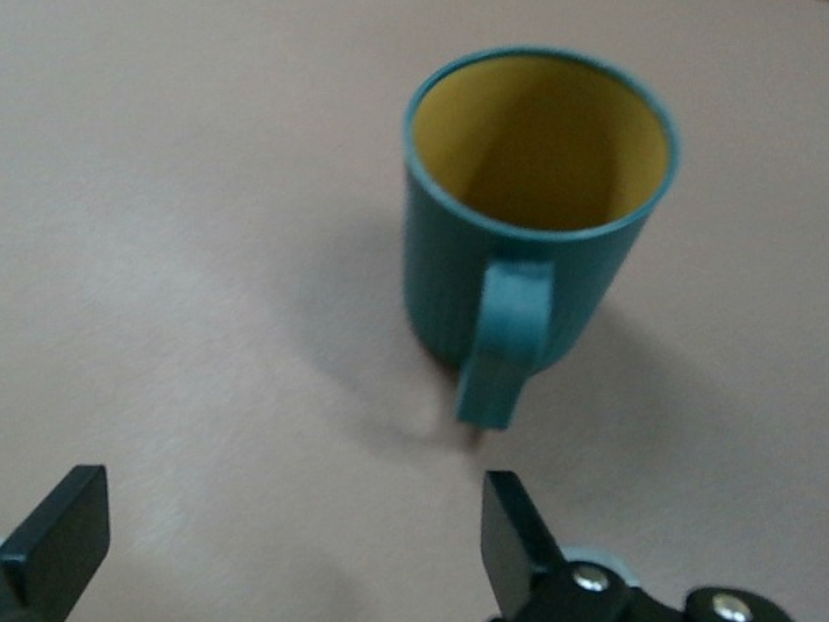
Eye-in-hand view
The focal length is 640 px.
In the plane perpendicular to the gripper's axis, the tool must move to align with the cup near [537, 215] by 3.7 inches to the right and 2.9 inches up.
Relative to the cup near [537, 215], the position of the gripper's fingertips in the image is lower.
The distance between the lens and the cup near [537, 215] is 10.4 inches.
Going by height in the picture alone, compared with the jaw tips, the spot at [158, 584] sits lower.
